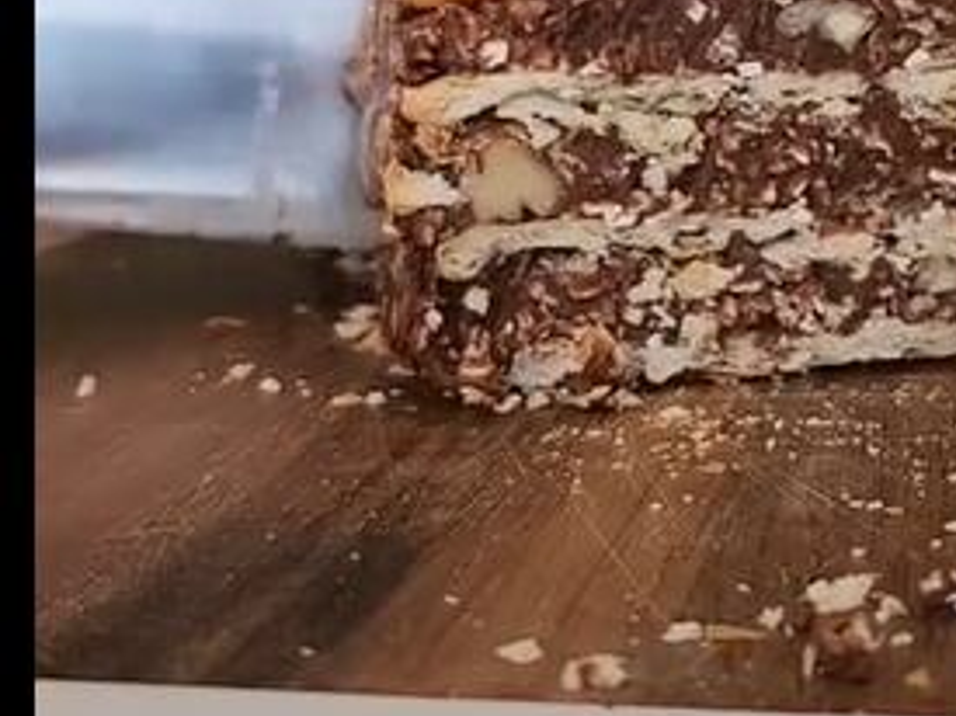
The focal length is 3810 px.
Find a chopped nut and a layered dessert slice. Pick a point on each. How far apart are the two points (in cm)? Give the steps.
Chopped nut: pixel (825, 22), depth: about 51.6 cm
Layered dessert slice: pixel (759, 158), depth: about 51.8 cm
Offset across the image: about 2.0 cm
Depth offset = 51.8 - 51.6 = 0.2 cm
Straight-line distance = sqrt(offset across the image^2 + depth offset^2) = sqrt(2.0^2 + 0.2^2) = 2.0 cm
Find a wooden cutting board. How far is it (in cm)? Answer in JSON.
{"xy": [672, 523], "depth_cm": 45.9}
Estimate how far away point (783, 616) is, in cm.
43.3
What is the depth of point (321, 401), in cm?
50.9
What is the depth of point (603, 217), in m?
0.512
